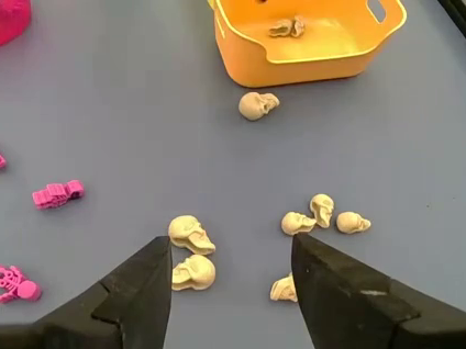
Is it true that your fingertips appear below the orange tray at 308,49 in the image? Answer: Yes.
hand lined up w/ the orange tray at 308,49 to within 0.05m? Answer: No
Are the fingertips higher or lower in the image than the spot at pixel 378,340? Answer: The fingertips are higher in the image.
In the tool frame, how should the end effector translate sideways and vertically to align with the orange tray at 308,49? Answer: Shift 0.100m to the right and 0.068m up.
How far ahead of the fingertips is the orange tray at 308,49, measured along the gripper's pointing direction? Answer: 0.284m ahead.
